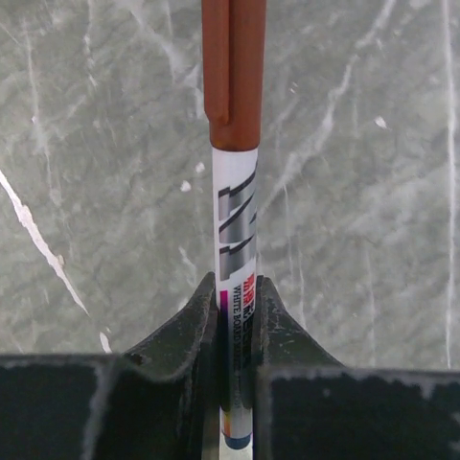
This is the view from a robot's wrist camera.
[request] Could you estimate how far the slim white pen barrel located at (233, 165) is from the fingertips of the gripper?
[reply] 0.068 m
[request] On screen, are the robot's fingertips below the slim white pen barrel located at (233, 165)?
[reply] yes
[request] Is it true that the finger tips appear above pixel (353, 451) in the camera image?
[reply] yes
